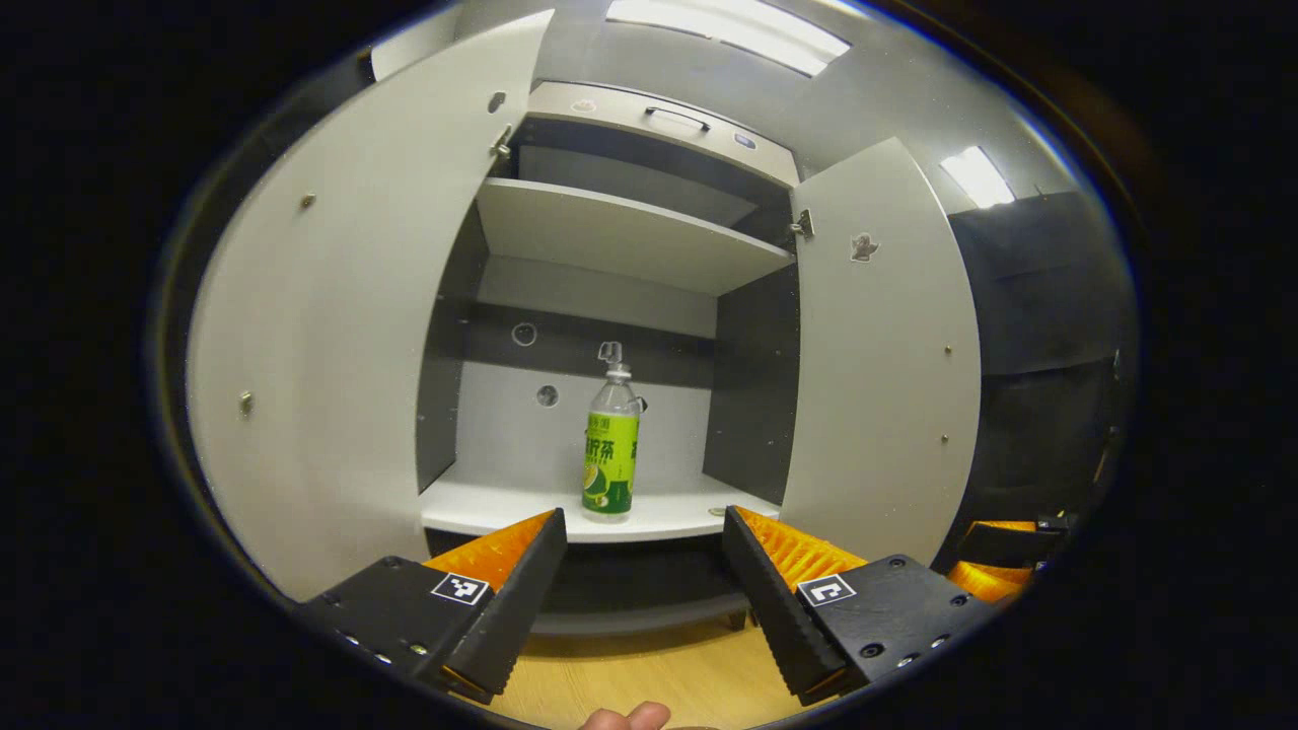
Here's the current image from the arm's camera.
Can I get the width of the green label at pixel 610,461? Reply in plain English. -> The green label at pixel 610,461: about 0.056 metres.
